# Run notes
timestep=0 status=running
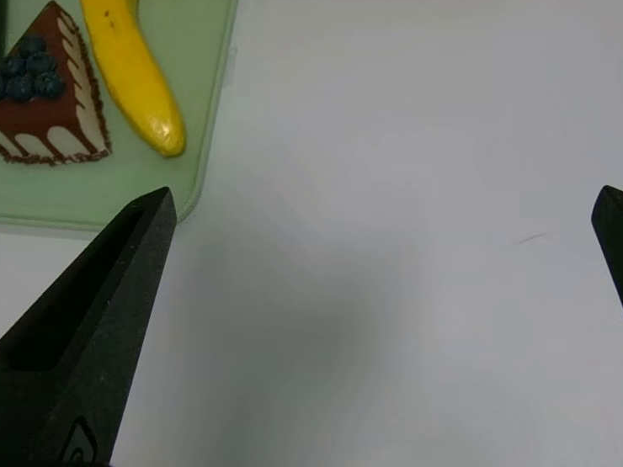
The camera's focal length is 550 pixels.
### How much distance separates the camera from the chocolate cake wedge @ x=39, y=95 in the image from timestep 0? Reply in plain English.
I'd estimate 31.3 cm.

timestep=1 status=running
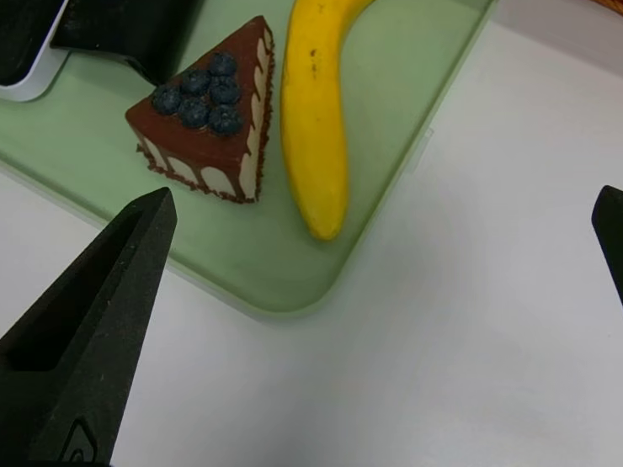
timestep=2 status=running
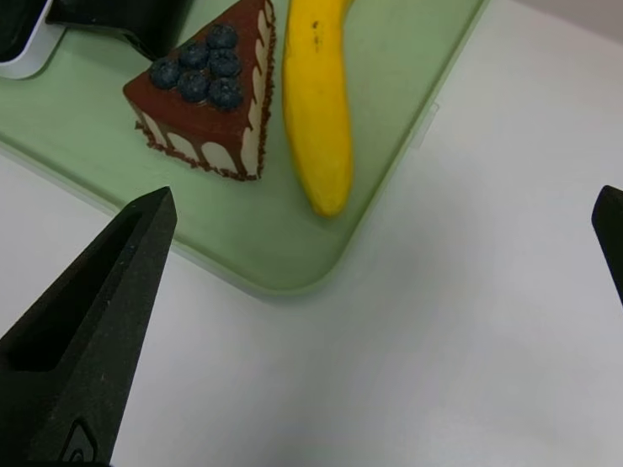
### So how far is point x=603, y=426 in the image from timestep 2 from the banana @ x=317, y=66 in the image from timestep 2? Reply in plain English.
They're about 22.4 cm apart.

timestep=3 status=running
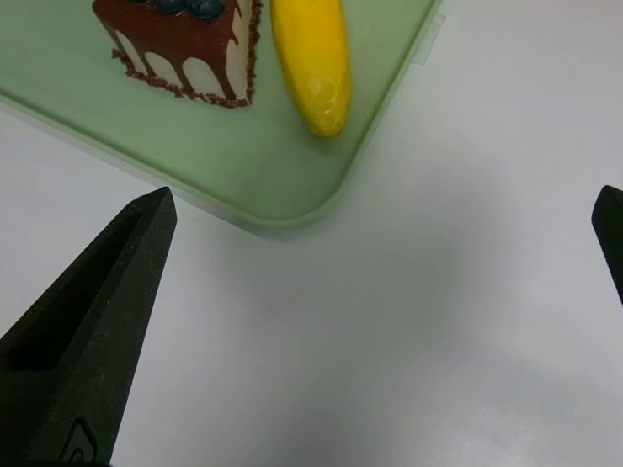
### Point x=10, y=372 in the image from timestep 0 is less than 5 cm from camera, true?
No.

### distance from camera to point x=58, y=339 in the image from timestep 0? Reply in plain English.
About 8.4 cm from the camera.

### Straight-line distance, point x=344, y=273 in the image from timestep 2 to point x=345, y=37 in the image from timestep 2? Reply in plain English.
14.1 cm

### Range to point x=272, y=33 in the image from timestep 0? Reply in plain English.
It's 37.3 cm away.

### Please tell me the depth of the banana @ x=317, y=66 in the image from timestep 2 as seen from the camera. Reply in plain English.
The camera is 27.3 cm from the banana @ x=317, y=66 in the image from timestep 2.

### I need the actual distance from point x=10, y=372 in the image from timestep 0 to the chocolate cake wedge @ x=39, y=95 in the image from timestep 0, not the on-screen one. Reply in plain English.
That's roughly 28.3 cm.

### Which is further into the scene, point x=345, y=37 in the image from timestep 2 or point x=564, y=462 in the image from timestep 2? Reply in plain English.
Point x=345, y=37 in the image from timestep 2 is further.

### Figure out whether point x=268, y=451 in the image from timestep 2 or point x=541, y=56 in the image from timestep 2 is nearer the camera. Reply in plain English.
The closer one is point x=268, y=451 in the image from timestep 2.

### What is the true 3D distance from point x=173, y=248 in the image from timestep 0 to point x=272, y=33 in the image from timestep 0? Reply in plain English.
Best guess: 16.2 cm.

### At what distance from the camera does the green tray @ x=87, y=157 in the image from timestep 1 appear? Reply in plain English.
The green tray @ x=87, y=157 in the image from timestep 1 sits about 32.3 cm away.

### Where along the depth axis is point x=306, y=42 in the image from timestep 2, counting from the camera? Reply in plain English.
That's 27.7 cm.

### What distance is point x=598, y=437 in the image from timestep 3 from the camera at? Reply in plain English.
Close to 22.3 cm.

